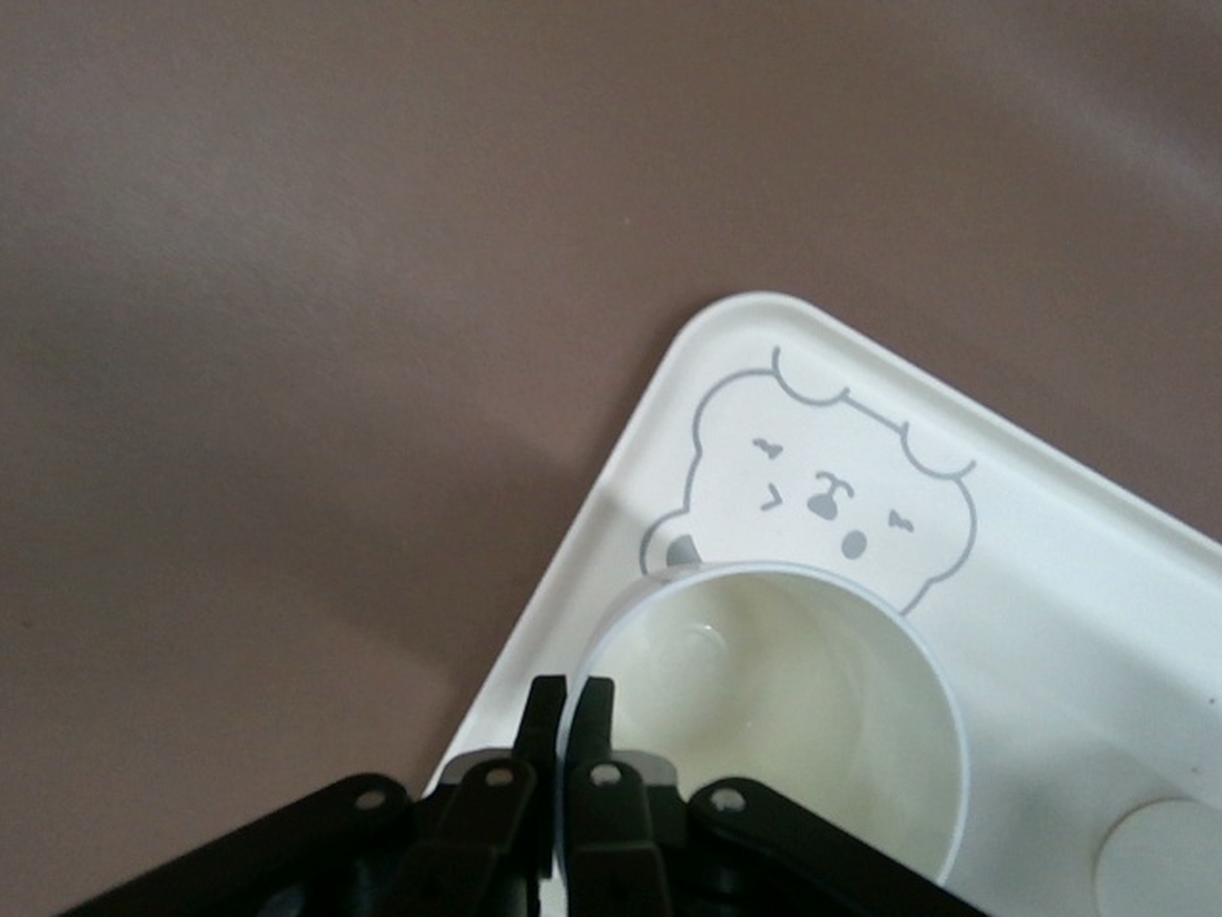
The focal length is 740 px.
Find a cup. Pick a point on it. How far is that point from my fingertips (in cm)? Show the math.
Where the fingertips would meet: at (570, 746), depth ≈ 16.4 cm
Cup: at (774, 673), depth ≈ 19.6 cm
Ahead = object depth − fingertip depth = 19.6 − 16.4 = 3.2 cm
Right of the fingertips ≈ 5.2 cm
Down from the fingertips ≈ -0.7 cm
Straight-line distance = √(ahead² + right² + down²) = √(3.2² + 5.2² + (-0.7)²) = 6.1 cm
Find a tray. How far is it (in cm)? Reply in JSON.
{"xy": [783, 440], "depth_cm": 24.2}
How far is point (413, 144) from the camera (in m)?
0.238
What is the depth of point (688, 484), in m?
0.240
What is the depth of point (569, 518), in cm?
24.1
